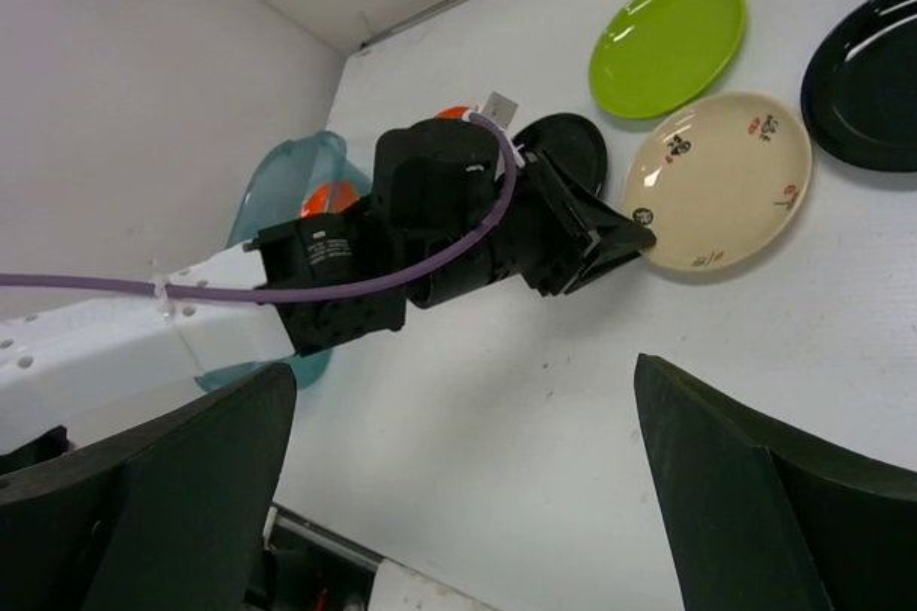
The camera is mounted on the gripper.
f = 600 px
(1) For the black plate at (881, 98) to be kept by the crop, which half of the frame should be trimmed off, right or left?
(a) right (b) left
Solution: b
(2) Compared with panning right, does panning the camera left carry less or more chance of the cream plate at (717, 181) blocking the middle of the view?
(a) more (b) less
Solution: b
